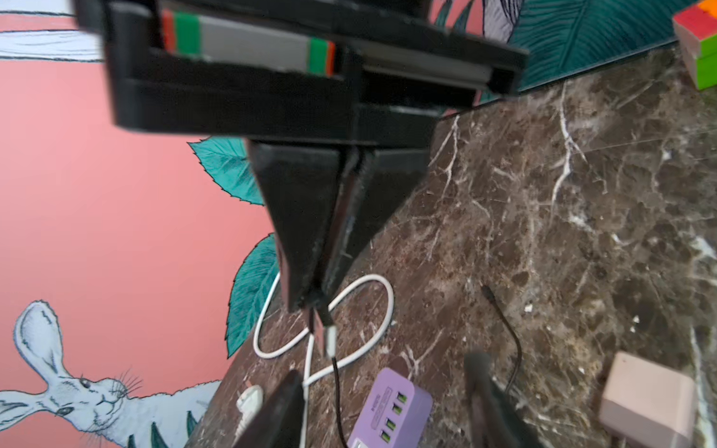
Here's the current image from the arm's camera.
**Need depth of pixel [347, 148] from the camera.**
Seen from the camera, pixel [347, 148] lies at a depth of 3.3 in.

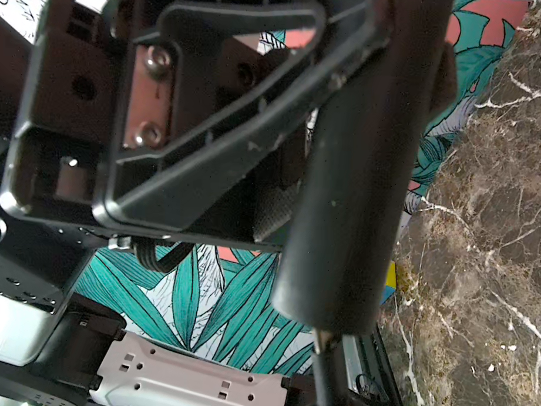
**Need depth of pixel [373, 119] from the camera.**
Seen from the camera, pixel [373, 119] lies at a depth of 3.1 in.

